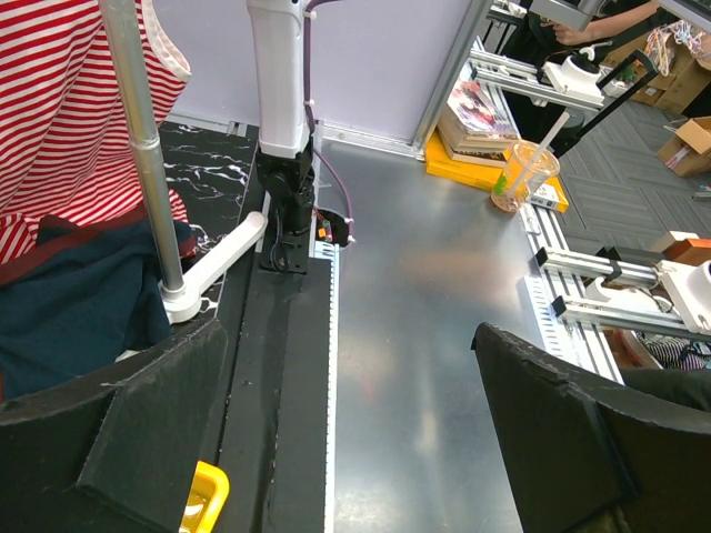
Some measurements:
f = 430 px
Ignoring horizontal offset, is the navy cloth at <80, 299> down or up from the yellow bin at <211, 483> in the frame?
up
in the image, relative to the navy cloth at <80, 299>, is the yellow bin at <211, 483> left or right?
right
